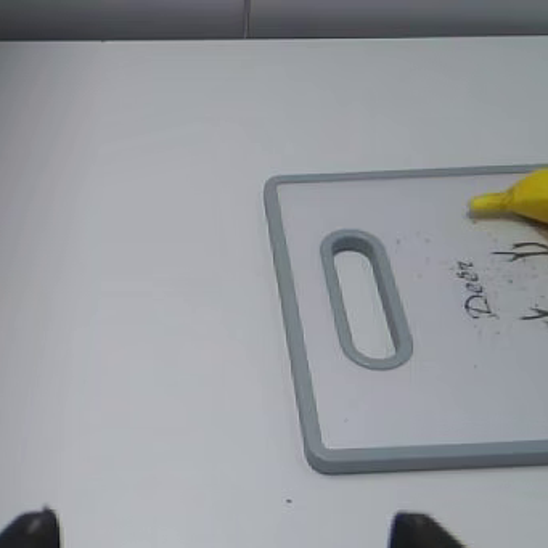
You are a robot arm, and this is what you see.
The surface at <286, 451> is 0 centimeters above the tabletop.
